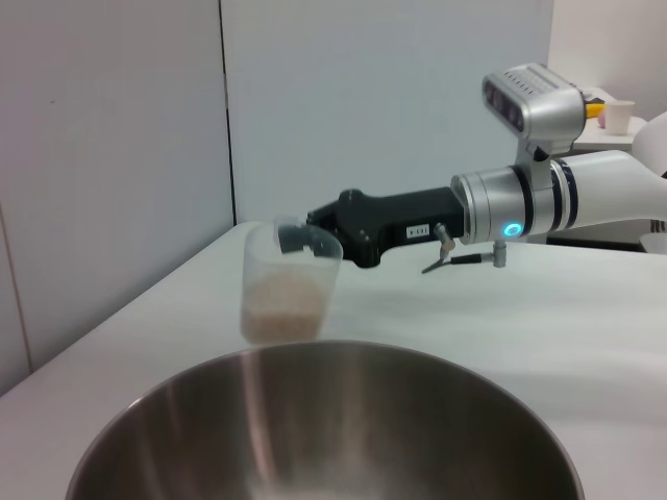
How far off is the cup @ (287, 282) from whoever took this picture?
about 17.9 inches
Give the range difference of the surface at (430, 271) relative to the surface at (621, 463).
about 12.1 inches
closer to camera: the surface at (399, 45) or the surface at (659, 54)?
the surface at (399, 45)
How far from the camera would you say the surface at (515, 298) is?
about 25.6 inches
